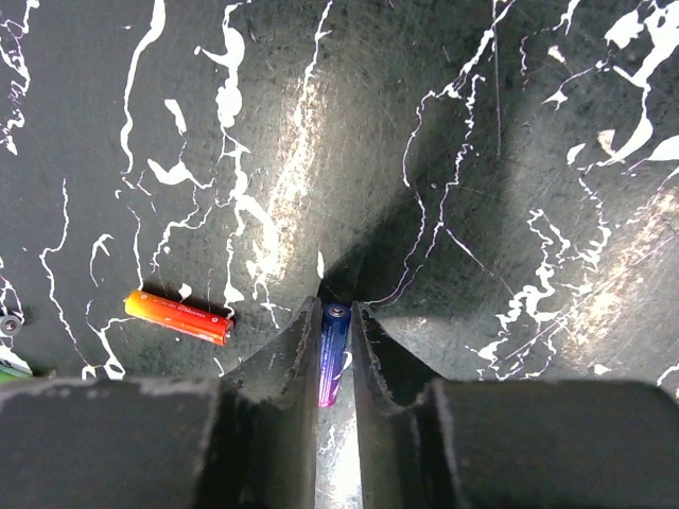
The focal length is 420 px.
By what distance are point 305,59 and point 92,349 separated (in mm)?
164

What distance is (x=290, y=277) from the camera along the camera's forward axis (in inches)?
6.02

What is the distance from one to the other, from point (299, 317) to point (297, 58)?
76mm

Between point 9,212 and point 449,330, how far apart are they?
0.183 m

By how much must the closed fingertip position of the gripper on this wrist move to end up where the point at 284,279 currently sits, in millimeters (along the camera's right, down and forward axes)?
(-20, -12, 5)

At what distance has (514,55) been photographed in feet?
0.358

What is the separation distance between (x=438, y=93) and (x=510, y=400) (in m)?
0.099

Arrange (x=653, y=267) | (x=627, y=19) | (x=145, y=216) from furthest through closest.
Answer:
(x=145, y=216), (x=653, y=267), (x=627, y=19)

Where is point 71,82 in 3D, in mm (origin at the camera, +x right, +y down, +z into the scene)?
(-93, -60, 140)

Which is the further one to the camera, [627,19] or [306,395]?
[627,19]

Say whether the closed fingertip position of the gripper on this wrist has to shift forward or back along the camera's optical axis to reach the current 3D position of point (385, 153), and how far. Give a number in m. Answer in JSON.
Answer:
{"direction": "back", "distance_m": 0.022}

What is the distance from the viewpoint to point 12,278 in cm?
18.6

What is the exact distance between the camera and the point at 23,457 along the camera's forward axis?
0.099 feet

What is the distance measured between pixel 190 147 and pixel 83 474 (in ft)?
0.418

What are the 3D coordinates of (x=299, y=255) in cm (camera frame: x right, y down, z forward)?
(-1.6, -0.1, 14.8)

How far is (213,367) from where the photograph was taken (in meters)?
0.181

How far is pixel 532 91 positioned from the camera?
0.366 feet

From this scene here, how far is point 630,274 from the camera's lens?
126 millimetres

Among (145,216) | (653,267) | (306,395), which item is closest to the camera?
(306,395)

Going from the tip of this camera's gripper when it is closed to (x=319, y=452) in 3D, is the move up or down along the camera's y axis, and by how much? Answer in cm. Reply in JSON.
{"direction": "down", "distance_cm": 6.9}

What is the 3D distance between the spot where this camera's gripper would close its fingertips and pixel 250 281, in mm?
36

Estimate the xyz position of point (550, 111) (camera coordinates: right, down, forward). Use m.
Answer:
(0.057, -0.040, 0.113)

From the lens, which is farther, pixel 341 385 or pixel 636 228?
pixel 341 385

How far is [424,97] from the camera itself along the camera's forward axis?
4.65 inches

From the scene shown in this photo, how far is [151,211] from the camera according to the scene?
15.4cm

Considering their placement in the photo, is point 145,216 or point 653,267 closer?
point 653,267
